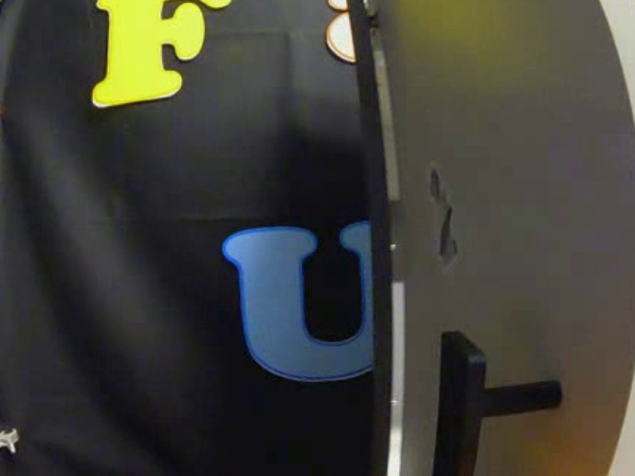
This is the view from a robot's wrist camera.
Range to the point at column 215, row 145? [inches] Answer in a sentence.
The z-distance from the camera to the point at column 215, row 145 is 32.8 inches.
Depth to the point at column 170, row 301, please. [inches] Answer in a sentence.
The estimated depth of the point at column 170, row 301 from the camera is 32.7 inches.
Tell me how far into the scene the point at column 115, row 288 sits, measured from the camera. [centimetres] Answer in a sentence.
The depth of the point at column 115, row 288 is 82.5 centimetres.
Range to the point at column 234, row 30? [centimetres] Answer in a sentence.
The point at column 234, row 30 appears at a camera distance of 83.5 centimetres.
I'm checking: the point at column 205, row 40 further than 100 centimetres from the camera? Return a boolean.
False
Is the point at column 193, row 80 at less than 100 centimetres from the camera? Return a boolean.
True
